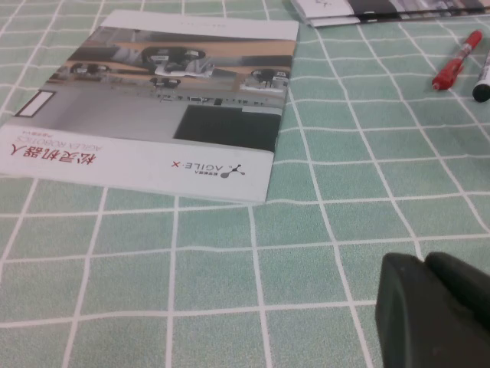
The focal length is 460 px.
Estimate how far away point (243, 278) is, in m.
0.263
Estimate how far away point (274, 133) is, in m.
0.365
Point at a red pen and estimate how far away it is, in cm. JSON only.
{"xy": [445, 80], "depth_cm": 41.7}
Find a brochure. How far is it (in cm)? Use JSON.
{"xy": [165, 103], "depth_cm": 39.7}
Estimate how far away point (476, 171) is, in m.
0.336
